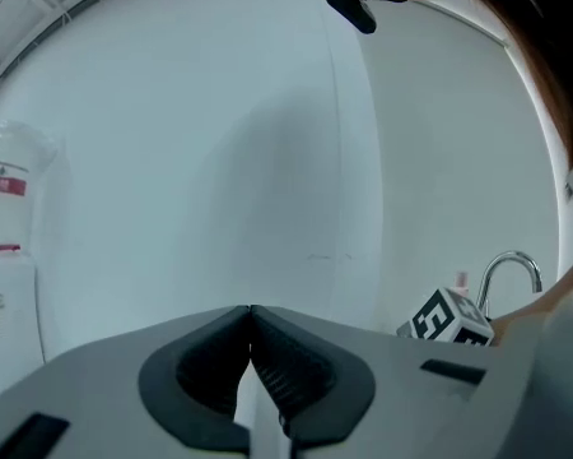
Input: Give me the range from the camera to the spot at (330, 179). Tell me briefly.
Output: The camera is separated from the spot at (330, 179) by 19.1 inches.
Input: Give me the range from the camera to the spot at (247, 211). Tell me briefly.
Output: The camera is separated from the spot at (247, 211) by 18.1 inches.
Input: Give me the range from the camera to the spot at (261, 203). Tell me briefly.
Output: The camera is separated from the spot at (261, 203) by 18.3 inches.
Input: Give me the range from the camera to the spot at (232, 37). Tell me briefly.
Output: The camera is separated from the spot at (232, 37) by 19.5 inches.
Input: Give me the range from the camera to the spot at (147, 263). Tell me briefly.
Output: The camera is separated from the spot at (147, 263) by 16.8 inches.
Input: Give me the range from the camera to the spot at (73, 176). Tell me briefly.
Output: The camera is separated from the spot at (73, 176) by 15.8 inches.
